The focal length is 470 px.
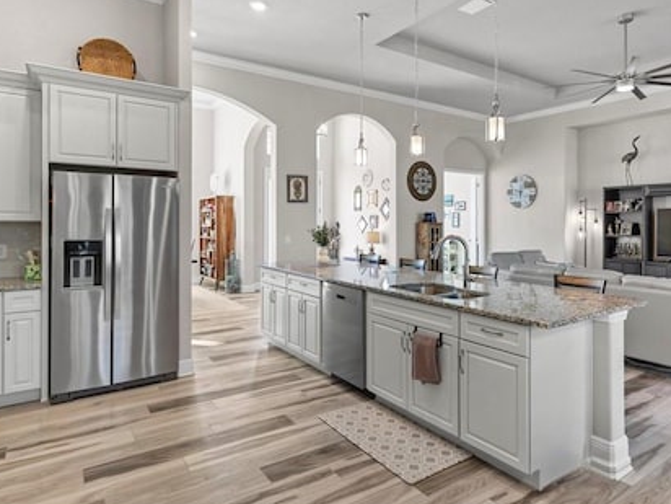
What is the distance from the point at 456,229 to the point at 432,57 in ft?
17.8

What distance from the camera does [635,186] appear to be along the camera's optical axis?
280 inches

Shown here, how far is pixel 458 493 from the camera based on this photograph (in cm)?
238

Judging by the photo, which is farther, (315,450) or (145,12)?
(145,12)

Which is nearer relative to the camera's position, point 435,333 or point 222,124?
point 435,333

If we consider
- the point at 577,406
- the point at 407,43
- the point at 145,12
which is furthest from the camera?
the point at 407,43

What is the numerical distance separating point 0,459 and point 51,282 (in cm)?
117

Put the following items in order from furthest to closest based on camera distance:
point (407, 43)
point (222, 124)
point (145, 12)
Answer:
point (222, 124), point (407, 43), point (145, 12)

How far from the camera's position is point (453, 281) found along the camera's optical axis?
3.56m

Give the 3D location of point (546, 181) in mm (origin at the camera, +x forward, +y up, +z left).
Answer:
(8320, 1292, -3897)

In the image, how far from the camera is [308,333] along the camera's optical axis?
13.9 ft

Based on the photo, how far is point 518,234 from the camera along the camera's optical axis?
8.88 m

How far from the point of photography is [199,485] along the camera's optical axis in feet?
8.37

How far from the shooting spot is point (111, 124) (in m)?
3.71

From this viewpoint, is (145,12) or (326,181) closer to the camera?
(145,12)

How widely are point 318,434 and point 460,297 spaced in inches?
49.6

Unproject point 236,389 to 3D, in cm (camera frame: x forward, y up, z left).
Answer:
(387, -108, 77)

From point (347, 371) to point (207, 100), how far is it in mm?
7713

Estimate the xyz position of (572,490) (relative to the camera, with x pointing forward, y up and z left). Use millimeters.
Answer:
(2376, -1200, -1208)

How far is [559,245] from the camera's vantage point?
8.11 meters

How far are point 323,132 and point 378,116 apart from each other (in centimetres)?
329

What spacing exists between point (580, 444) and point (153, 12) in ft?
15.7

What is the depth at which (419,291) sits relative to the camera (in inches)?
130
